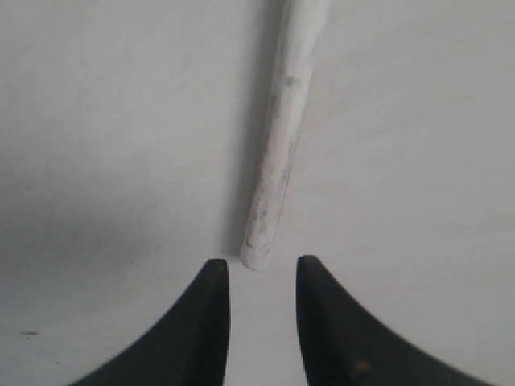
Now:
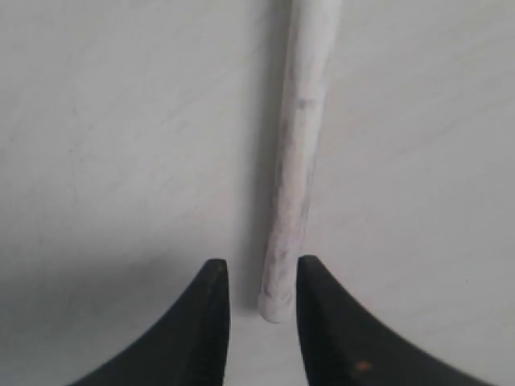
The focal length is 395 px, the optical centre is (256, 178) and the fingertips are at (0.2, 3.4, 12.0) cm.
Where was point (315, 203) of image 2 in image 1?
[297, 171]
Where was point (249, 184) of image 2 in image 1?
[239, 148]
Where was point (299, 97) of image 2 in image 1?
[287, 75]
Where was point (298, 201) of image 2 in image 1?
[280, 168]
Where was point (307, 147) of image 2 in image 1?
[292, 122]
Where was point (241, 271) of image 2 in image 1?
[226, 220]
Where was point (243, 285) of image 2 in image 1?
[228, 234]
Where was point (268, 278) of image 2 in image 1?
[250, 232]
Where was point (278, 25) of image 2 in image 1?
[273, 4]
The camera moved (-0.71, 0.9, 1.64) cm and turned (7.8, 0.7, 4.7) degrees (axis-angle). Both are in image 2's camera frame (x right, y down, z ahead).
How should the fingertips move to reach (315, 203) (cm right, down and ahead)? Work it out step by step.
Same point in image 1: (297, 171)
Lens distortion: small
With the camera's turn undone = (297, 171) rotated by (-7.8, -0.7, -4.7) degrees = (294, 222)
Parallax in x = 294 - 315 = -21 px
Pixels from centre = 294 - 256 = 38 px
Depth = (focal length * move right - pixels from centre * move ahead) / parallax = (395 * (-0.71) - 38 * 1.64) / (-21) = (-280.45 - 62.32) / (-21) = -342.77 / (-21) = 16.3 cm
Right of the camera = (x - centre x) * depth / focal length = (315 - 256) * 16.3 / 395 = 2.4 cm
Down from the camera = (y - centre y) * depth / focal length = (203 - 178) * 16.3 / 395 = 1.0 cm
Offset = (right, down, depth) - fingertips = (2.4, 1.0, 16.3) - (0.2, 3.4, 12.0) = (2.2, -2.4, 4.3) cm
Is that point where the fingertips would close? no
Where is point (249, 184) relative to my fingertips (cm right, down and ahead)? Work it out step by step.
Same point in image 1: (239, 148)
Lens distortion: small
With the camera's turn undone = (239, 148) rotated by (-7.8, -0.7, -4.7) degrees = (234, 203)
Parallax in y = 203 - 184 = 19 px
Pixels from centre = 203 - 178 = 25 px
Depth = (focal length * move down - pixels from centre * move ahead) / parallax = (395 * 0.9 - 25 * 1.64) / 19 = (355.5 - 41) / 19 = 314.5 / 19 = 16.6 cm
Right of the camera = (x - centre x) * depth / focal length = (249 - 256) * 16.6 / 395 = -0.3 cm
Down from the camera = (y - centre y) * depth / focal length = (184 - 178) * 16.6 / 395 = 0.3 cm
Offset = (right, down, depth) - fingertips = (-0.3, 0.3, 16.6) - (0.2, 3.4, 12.0) = (-0.5, -3.1, 4.6) cm
Is that point where the fingertips would close? no
